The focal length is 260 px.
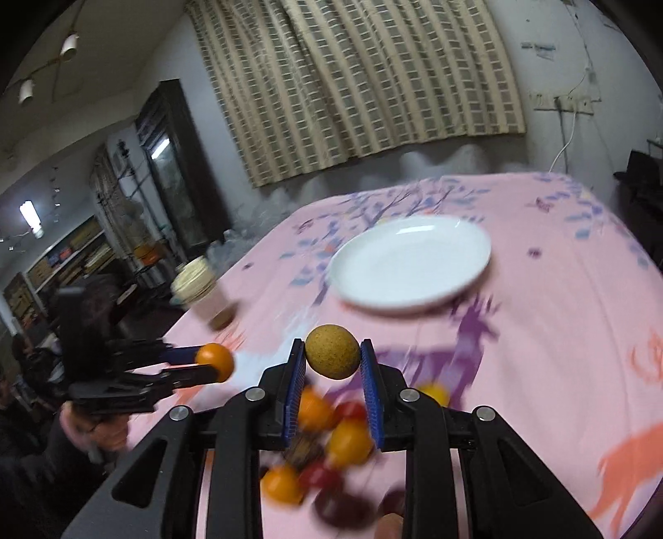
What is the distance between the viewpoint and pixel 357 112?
0.86 meters

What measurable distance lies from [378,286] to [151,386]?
12.33 inches

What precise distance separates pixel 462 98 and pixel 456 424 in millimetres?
1021

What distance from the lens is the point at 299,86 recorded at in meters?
0.86

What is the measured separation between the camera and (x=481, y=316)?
0.26 m

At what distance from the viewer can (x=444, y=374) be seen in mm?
222

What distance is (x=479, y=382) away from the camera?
19.7 centimetres

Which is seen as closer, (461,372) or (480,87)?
(461,372)

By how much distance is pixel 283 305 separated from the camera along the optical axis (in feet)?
1.39

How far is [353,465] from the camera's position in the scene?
178mm

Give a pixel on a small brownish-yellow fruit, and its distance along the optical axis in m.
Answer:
[332, 351], 0.114 m

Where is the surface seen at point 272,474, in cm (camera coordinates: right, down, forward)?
(-5.0, 15.7, 16.2)

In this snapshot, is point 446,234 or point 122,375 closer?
point 122,375

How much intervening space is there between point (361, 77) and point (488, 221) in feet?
2.68

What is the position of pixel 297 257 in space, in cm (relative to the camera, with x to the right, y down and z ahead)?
(-7.8, -5.6, 55.9)

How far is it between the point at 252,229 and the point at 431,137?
3.524 feet

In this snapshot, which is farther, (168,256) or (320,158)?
(168,256)

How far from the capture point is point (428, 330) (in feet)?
0.90
